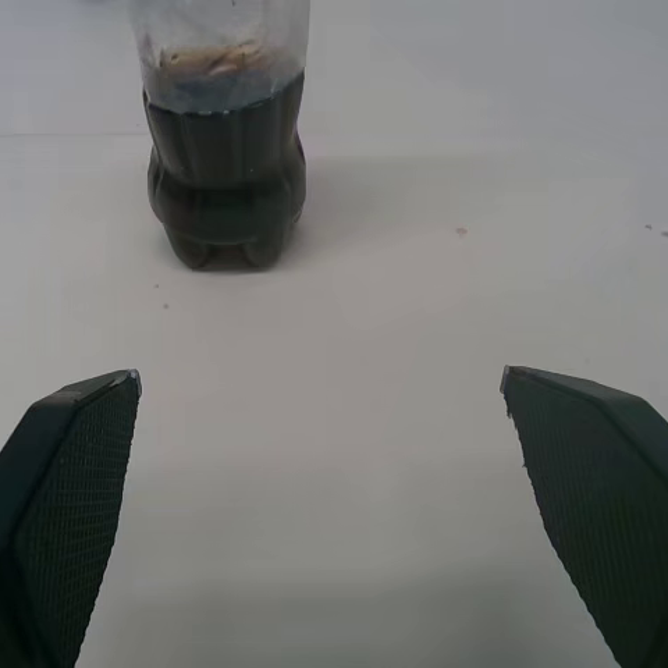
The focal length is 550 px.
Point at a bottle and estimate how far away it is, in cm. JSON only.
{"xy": [223, 61], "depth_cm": 15.5}
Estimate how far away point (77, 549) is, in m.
0.072
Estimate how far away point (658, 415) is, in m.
0.073
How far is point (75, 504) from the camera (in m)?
0.072
